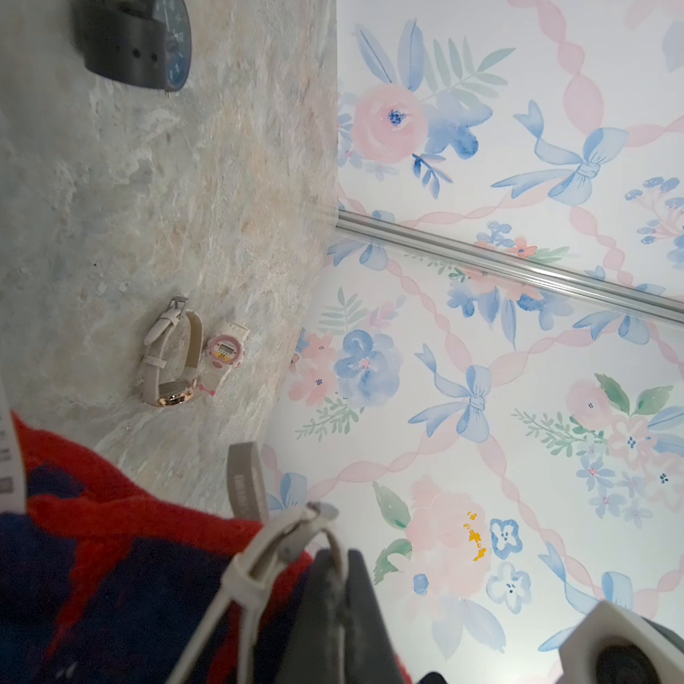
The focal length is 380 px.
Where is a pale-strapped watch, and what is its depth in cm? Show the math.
Pixel: (171, 393)
Opposite edges: (166, 405), (178, 297)
Size in the image = √((178 − 166)² + (405 − 297)²) = 109 px
True size ≈ 7.1 cm
Depth = focal length × true size ÷ size in the image = 380 × 7.1 ÷ 109 = 24.8 cm
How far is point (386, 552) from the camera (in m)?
0.671
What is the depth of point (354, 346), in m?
0.762
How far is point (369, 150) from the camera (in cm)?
63.7
